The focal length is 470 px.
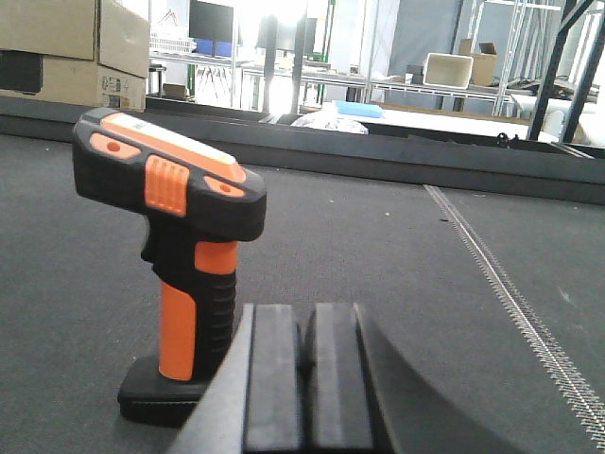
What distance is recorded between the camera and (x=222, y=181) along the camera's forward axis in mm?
249

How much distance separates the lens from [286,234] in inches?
24.31

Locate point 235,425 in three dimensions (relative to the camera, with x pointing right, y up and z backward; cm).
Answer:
(-1.0, -3.4, -7.5)

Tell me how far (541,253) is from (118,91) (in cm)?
89.2

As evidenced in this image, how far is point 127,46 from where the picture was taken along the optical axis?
1.04m

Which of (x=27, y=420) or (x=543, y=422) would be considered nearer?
(x=27, y=420)

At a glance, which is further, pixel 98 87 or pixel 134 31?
pixel 134 31

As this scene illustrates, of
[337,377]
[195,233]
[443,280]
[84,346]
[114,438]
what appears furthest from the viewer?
[443,280]

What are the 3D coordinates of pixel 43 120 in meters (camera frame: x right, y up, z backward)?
(-0.512, 0.184, -0.939)

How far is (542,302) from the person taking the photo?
20.10 inches

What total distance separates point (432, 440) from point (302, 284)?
42.5 centimetres

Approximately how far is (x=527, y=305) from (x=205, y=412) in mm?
497

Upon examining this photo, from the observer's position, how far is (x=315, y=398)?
0.08m

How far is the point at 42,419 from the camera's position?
29.2cm

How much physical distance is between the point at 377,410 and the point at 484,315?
1.431ft

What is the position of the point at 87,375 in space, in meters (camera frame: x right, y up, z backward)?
(-0.151, -0.114, -0.333)

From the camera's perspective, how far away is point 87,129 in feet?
0.78

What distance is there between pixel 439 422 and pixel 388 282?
1.484 feet

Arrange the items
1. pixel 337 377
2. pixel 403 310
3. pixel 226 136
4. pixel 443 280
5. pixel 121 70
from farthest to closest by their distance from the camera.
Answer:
pixel 121 70 → pixel 226 136 → pixel 443 280 → pixel 403 310 → pixel 337 377

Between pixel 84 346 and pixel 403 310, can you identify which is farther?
pixel 403 310

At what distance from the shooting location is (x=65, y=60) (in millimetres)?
929

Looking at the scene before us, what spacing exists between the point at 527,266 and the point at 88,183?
0.54m

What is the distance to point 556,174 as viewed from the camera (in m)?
0.91
